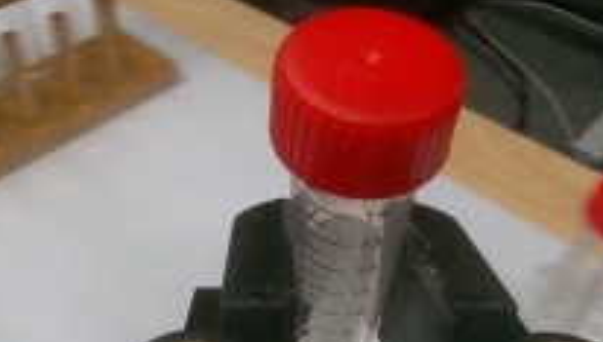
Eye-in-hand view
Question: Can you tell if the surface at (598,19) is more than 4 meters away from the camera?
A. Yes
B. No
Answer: B. No

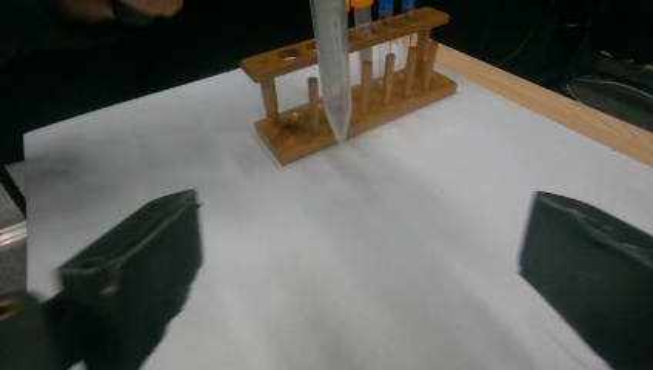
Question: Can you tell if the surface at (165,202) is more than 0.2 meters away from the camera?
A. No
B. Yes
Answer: A. No

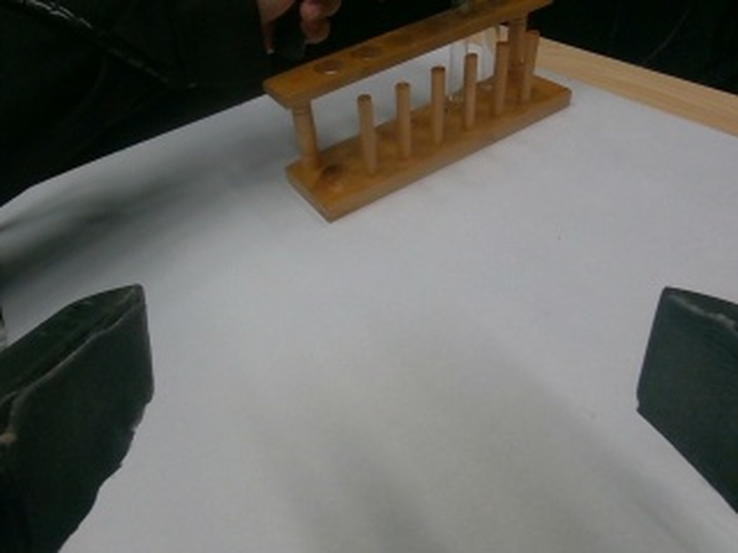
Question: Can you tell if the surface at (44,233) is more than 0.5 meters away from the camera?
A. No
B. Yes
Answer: A. No

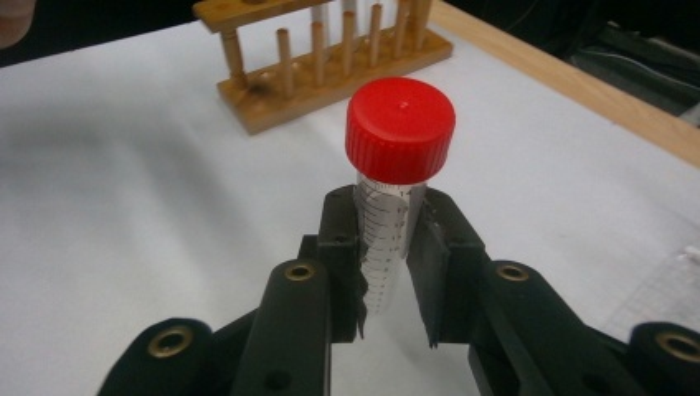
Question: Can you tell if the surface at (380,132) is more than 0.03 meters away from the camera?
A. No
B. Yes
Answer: B. Yes

